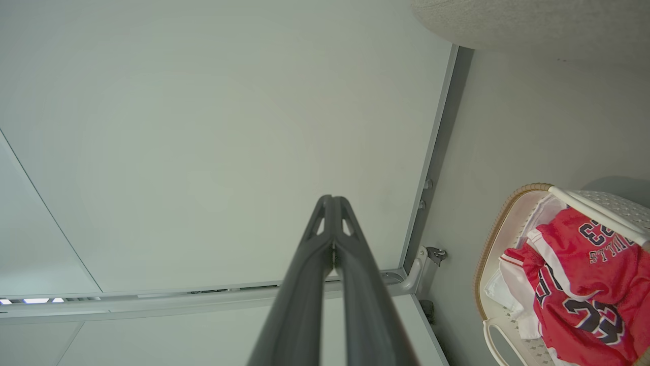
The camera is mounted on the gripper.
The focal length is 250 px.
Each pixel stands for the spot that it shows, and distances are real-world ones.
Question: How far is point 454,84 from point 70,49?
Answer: 98.0 cm

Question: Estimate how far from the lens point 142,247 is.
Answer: 81.0 cm

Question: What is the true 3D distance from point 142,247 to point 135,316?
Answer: 25.2 cm

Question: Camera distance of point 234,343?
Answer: 77.9 cm

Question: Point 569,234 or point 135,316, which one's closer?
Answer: point 569,234

